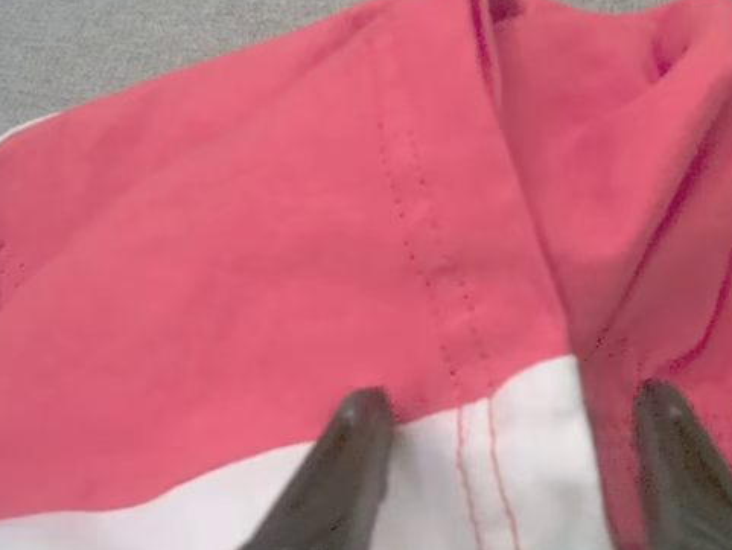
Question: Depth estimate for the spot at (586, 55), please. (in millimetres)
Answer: Estimated at 134 mm.

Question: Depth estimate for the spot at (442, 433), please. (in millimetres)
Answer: Estimated at 109 mm.

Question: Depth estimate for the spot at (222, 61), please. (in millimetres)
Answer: Estimated at 196 mm.

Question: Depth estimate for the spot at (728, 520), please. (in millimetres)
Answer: Estimated at 76 mm.

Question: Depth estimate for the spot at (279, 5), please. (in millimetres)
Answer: Estimated at 220 mm.

